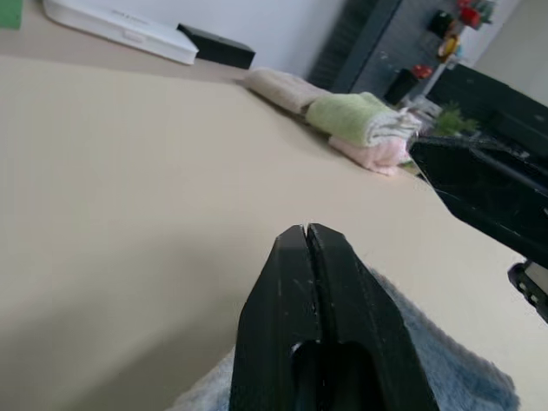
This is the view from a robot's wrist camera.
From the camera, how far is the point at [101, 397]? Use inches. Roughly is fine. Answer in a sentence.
The point at [101, 397] appears at a camera distance of 5 inches.
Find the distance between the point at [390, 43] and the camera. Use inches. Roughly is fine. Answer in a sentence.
From the viewpoint of this photo, the point at [390, 43] is 41 inches away.
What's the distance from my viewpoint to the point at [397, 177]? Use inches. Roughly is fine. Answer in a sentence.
The distance between the lens and the point at [397, 177] is 22 inches.
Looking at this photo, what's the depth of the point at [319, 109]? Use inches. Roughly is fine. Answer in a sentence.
The point at [319, 109] has a depth from the camera of 20 inches.
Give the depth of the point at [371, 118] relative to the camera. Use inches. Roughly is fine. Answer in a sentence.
The distance between the lens and the point at [371, 118] is 19 inches.
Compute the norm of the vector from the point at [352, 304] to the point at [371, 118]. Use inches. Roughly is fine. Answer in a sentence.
The 3D distance between the point at [352, 304] and the point at [371, 118] comes to 18 inches.
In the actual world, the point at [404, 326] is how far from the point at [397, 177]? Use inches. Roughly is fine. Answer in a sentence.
The distance of the point at [404, 326] from the point at [397, 177] is about 21 inches.
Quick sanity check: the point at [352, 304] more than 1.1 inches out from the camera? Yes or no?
yes
